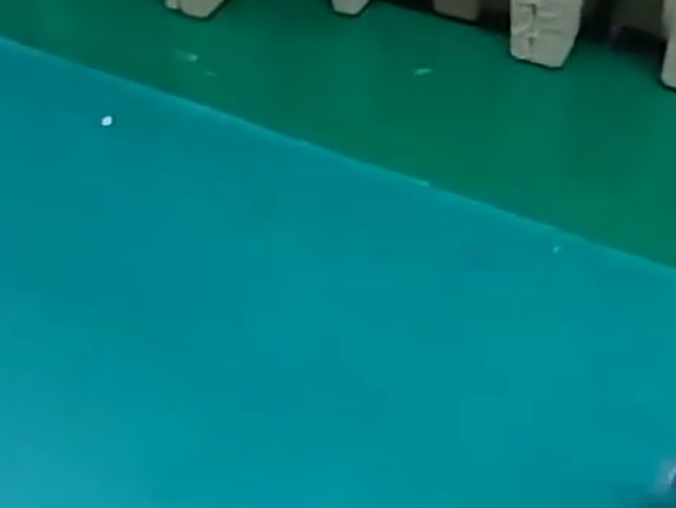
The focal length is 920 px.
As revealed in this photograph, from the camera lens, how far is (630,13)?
53.8 centimetres

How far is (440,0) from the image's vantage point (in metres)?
0.593

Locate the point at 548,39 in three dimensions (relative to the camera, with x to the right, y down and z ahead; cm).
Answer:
(12.6, -12.9, 54.1)

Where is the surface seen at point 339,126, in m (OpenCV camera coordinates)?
(0.002, -0.087, 0.617)

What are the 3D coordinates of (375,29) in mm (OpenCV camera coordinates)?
(26, -149, 604)

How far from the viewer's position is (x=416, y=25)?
0.602 m

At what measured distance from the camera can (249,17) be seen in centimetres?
61.1

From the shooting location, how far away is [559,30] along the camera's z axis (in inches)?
21.02

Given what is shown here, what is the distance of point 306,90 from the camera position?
0.607 m

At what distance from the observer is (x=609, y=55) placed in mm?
564

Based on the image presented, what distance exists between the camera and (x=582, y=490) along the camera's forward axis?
0.450 meters

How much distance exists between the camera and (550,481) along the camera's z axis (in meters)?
0.452
